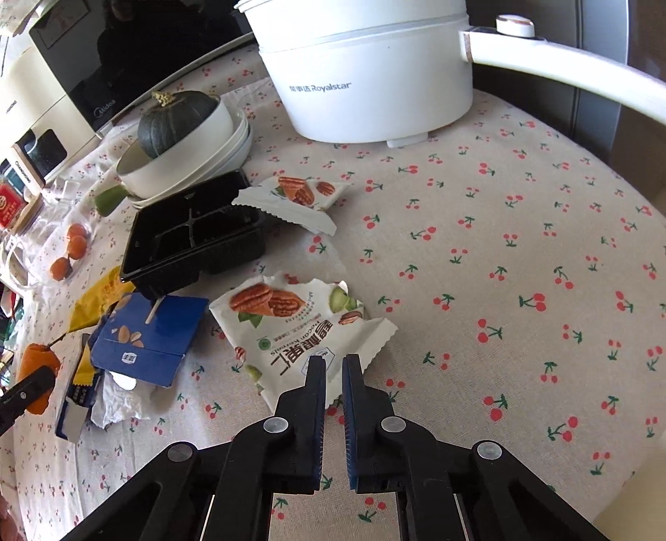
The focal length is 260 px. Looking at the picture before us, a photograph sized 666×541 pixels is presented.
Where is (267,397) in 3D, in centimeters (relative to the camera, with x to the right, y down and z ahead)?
(-3.6, 6.3, 15.2)

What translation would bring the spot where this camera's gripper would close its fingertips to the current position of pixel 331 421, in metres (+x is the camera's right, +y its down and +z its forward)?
(-0.002, 0.036, 0.016)

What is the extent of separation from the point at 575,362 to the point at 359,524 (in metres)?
0.14

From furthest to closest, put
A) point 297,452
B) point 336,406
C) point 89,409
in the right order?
point 89,409
point 336,406
point 297,452

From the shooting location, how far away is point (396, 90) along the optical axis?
0.22 m

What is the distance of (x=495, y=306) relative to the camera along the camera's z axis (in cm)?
15.5

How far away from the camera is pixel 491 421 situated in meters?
0.12

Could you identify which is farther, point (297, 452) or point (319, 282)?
point (319, 282)

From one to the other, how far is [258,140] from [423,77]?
22.7 cm

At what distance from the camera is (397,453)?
0.07 meters

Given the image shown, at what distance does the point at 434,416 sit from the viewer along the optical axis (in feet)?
0.43

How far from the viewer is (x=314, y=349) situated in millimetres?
159

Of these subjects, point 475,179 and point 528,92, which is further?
point 528,92

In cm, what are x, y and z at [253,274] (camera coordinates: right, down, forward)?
(-6.0, -0.4, 22.1)

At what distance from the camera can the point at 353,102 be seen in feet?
0.76

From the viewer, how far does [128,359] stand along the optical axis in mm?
166

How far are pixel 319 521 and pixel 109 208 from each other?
1.200 feet

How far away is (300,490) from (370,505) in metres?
0.07

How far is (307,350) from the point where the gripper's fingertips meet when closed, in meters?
0.04

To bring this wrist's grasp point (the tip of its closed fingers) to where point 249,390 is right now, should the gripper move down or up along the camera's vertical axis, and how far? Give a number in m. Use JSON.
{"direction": "down", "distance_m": 0.030}

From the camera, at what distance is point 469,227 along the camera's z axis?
19.3cm

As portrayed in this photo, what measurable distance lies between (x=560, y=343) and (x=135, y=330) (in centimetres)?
27.1

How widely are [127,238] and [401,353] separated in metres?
0.36

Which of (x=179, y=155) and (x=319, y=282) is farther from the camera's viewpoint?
(x=179, y=155)

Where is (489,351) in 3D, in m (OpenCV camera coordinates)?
(0.081, 0.038, 0.142)

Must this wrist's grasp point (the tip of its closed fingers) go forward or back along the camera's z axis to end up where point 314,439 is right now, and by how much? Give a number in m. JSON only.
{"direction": "back", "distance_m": 0.054}

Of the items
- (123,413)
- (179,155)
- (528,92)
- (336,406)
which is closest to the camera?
(336,406)
